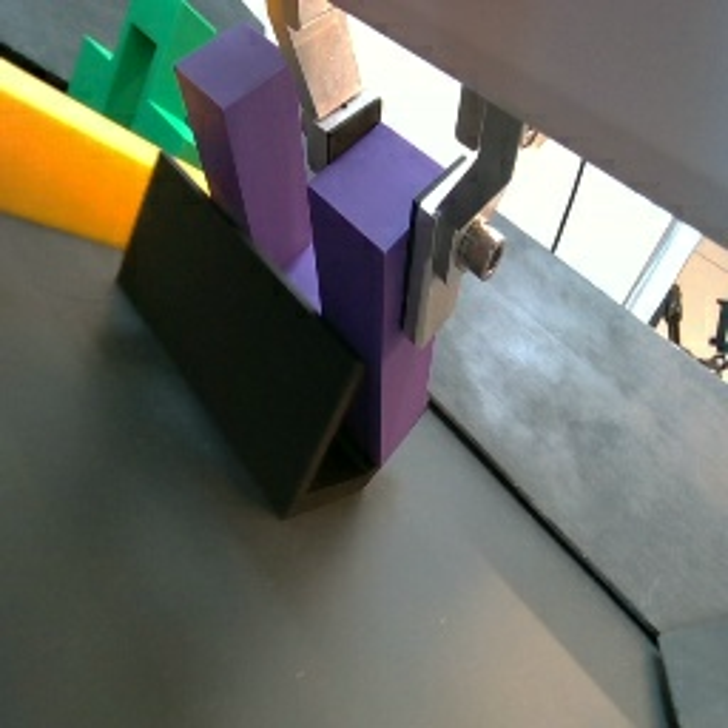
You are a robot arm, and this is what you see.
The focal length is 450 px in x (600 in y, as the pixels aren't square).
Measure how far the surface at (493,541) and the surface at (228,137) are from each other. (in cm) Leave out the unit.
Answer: 20.3
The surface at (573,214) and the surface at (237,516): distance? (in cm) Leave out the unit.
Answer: 52.6
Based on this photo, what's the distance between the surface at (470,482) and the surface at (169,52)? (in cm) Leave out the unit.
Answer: 30.2
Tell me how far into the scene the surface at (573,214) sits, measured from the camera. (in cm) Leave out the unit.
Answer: 53.4
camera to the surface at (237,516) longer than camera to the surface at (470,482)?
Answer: no
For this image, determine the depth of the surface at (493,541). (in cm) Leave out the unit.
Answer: 24.8
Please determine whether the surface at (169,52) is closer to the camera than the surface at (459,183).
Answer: no
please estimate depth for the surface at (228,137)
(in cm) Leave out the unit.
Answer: 14.9
